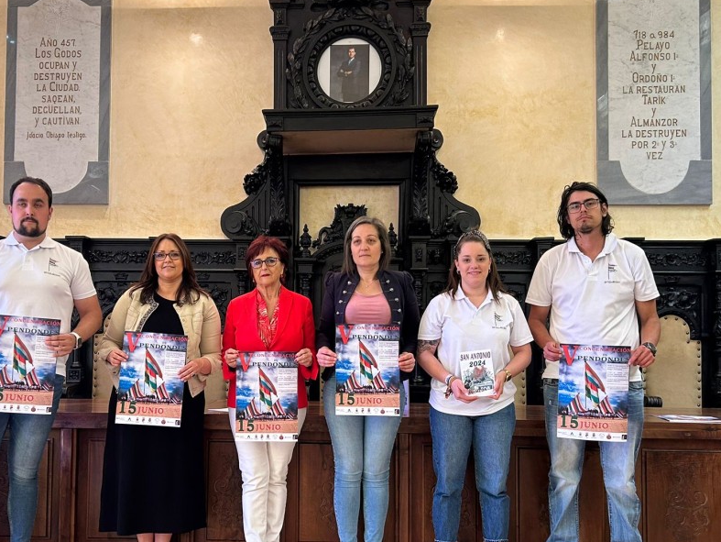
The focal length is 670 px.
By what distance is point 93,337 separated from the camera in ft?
15.2

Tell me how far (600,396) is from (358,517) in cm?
111

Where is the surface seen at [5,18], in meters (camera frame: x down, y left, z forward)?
(-1.89, 2.66, 4.90)

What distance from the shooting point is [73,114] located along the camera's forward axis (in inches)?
190

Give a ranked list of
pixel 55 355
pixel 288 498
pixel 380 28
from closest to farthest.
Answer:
pixel 55 355
pixel 288 498
pixel 380 28

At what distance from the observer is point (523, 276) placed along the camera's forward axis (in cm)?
478

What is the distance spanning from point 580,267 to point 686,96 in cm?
283

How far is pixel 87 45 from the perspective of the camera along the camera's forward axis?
489cm

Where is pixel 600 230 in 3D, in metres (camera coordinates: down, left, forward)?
(-0.16, -0.98, 2.88)

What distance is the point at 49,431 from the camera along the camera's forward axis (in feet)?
8.80

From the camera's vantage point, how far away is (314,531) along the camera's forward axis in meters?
3.02

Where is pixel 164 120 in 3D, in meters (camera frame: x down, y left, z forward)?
(-1.11, 1.45, 4.89)

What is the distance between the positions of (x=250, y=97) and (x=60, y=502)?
3120 mm

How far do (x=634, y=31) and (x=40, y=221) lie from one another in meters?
4.30

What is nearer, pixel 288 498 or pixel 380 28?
pixel 288 498

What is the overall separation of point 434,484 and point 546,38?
3445mm

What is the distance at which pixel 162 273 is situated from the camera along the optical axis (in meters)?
2.70

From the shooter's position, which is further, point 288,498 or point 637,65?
point 637,65

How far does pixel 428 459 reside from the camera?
304cm

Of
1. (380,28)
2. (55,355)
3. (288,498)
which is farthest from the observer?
(380,28)

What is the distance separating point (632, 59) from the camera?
16.5 feet

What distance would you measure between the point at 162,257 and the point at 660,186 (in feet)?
12.2

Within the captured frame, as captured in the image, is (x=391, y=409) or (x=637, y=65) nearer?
(x=391, y=409)
